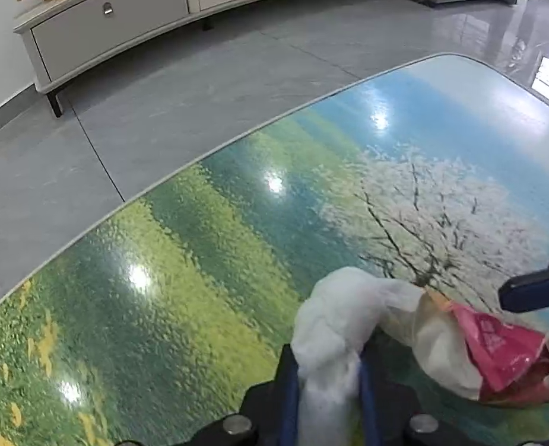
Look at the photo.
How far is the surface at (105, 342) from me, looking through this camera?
I'd say 14.1 cm.

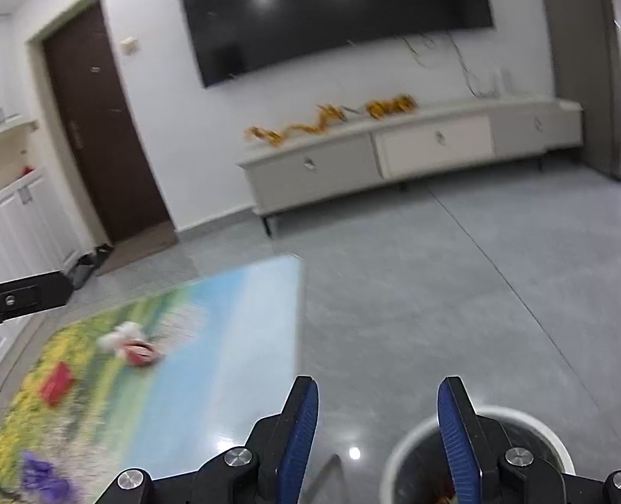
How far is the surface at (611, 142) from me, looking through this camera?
I'd say 134.4 cm.

